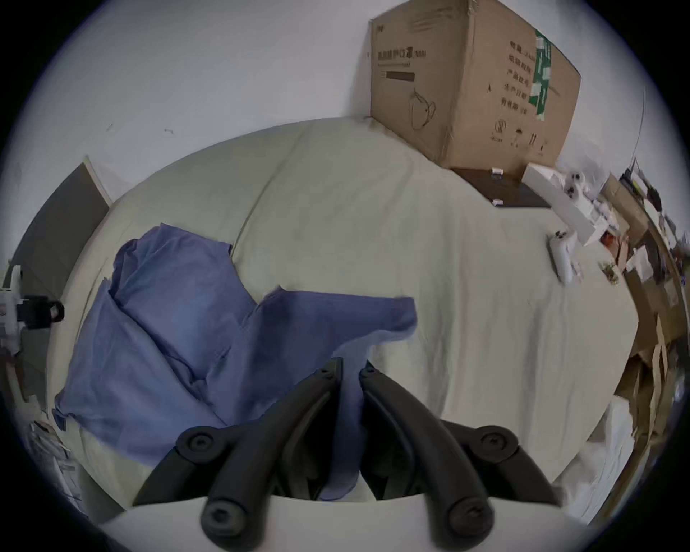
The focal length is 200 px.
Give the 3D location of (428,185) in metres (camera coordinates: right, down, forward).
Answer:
(0.157, -0.170, 0.340)

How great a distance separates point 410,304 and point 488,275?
4.81 inches

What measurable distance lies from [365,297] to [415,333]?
0.202 feet

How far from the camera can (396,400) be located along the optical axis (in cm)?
6.8

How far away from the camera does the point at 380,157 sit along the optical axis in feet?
1.358

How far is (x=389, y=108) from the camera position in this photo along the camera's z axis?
1.821 feet

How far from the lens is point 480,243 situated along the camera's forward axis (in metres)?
0.252

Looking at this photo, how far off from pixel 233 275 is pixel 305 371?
15.1cm

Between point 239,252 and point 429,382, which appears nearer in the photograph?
point 429,382

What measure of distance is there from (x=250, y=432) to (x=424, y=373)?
15.4 cm

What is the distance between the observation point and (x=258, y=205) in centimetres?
31.6

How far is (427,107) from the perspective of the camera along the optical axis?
0.368 meters

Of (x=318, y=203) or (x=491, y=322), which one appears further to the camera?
(x=318, y=203)

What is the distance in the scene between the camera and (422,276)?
221 millimetres

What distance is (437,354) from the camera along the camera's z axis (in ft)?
0.556

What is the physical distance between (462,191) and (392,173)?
0.143m

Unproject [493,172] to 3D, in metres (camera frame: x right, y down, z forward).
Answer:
(0.403, -0.282, 0.409)

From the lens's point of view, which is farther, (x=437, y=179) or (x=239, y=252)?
(x=437, y=179)

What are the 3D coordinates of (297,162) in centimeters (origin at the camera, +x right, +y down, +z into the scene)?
(-10.8, -25.9, 41.1)

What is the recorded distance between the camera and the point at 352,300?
201 mm

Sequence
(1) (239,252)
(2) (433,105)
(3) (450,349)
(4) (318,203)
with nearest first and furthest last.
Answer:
(3) (450,349), (1) (239,252), (4) (318,203), (2) (433,105)

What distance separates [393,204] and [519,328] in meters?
0.248

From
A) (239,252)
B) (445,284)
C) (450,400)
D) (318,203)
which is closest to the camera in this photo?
(450,400)
